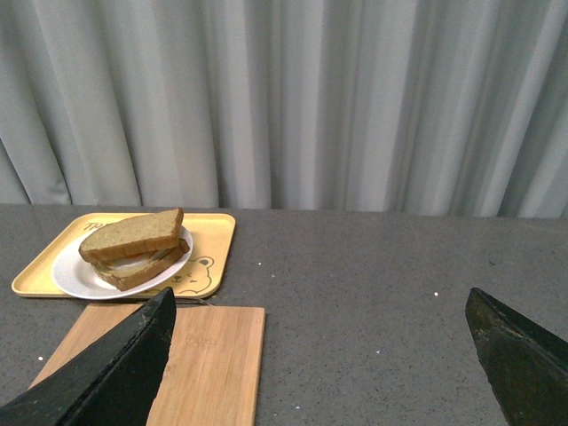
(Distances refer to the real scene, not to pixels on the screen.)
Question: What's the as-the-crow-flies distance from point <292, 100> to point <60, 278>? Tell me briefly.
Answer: Somewhere around 47.9cm.

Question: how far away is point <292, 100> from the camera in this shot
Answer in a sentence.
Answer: I'd say 65.5cm.

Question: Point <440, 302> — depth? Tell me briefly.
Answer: Looks like 49.8cm.

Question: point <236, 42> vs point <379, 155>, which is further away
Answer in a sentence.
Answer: Point <379, 155> is further away.

